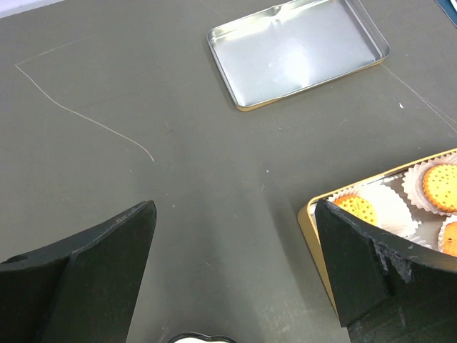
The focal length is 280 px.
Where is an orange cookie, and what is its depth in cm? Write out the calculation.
Location: (440, 178)
Opposite edges: (439, 165), (439, 209)
Size in the image = 209 - 165 = 44 px
True size ≈ 4.4 cm
Depth = focal length × true size / size in the image = 280 × 4.4 / 44 = 28.0 cm
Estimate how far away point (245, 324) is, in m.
0.256
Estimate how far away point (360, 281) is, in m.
0.096
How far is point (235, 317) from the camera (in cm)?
25.8
